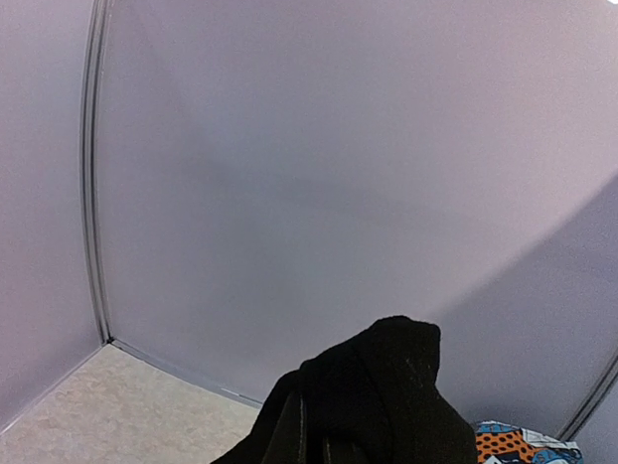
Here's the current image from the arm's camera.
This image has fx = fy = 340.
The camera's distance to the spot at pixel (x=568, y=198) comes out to 42.5 cm.
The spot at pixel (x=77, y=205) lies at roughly 64.5 cm from the camera.
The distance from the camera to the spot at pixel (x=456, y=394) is 58.0 cm.
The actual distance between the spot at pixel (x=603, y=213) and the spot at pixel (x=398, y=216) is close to 36.1 cm.
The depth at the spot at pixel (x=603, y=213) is 41.1 cm.
